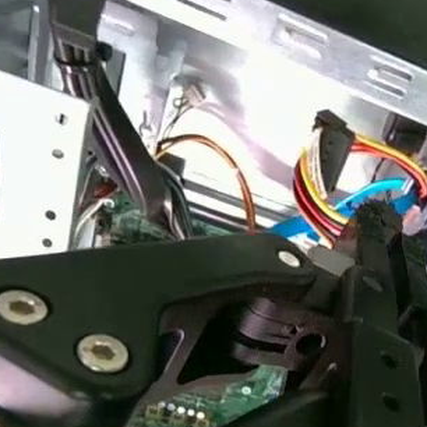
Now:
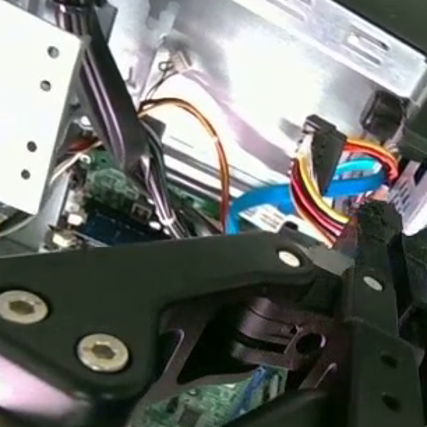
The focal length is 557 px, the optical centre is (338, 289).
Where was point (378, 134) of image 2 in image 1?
[403, 148]
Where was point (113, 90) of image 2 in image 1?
[127, 141]
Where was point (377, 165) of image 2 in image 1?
[406, 184]
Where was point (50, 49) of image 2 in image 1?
[60, 117]
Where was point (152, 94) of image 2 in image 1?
[169, 132]
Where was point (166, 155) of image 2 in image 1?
[188, 190]
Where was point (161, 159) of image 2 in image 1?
[183, 198]
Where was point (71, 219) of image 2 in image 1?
hidden
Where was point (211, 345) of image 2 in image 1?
on the gripper
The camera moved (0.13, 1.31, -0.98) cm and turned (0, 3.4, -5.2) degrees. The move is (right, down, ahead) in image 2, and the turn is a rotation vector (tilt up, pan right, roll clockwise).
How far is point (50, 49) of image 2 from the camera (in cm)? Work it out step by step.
Match in image 1: (60, 117)
Lens distortion: small
Corrected for the turn = (60, 117) rotated by (0, -3.4, 5.2) degrees = (35, 85)
Shift in y = 85 − 49 = 36 px
Pixels from centre = 85 − 289 = -204 px
Depth = (focal length × move down − pixels from centre × move ahead) ÷ shift = (557 × 1.31 − (-204) × (-0.98)) ÷ 36 = (729.67 − 199.92) ÷ 36 = 529.75 ÷ 36 = 14.7 cm
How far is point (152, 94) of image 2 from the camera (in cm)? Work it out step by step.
Match in image 1: (169, 132)
Lens distortion: small
Corrected for the turn = (169, 132) rotated by (0, -3.4, 5.2) degrees = (148, 112)
Shift in y = 112 − 94 = 18 px
Pixels from centre = 112 − 289 = -177 px
Depth = (focal length × move down − pixels from centre × move ahead) ÷ shift = (557 × 1.31 − (-177) × (-0.98)) ÷ 18 = (729.67 − 173.46) ÷ 18 = 556.21 ÷ 18 = 30.9 cm
